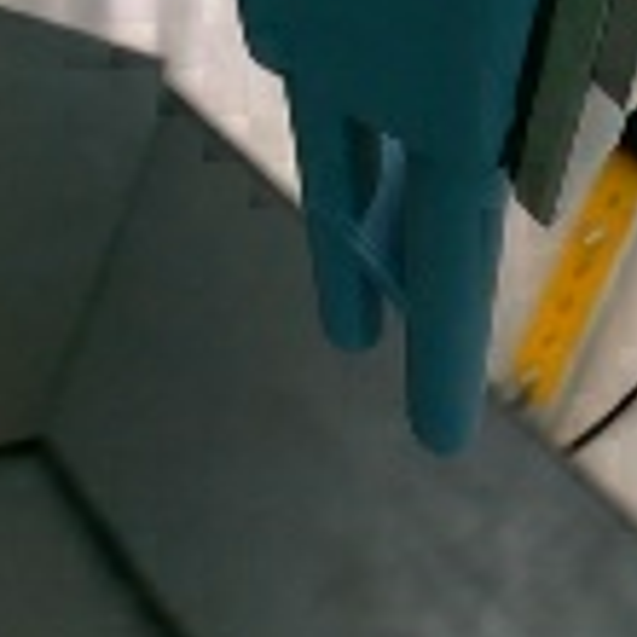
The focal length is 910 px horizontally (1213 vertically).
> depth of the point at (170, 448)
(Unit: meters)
Roughly 0.547 m
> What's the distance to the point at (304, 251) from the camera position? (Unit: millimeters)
Roughly 606 mm
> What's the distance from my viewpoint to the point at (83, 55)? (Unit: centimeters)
Roughly 60.6 cm
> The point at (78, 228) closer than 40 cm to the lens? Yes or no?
No
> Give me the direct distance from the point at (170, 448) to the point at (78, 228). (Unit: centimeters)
Roughly 13.1 cm
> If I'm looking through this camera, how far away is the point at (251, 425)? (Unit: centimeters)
Roughly 55.1 cm
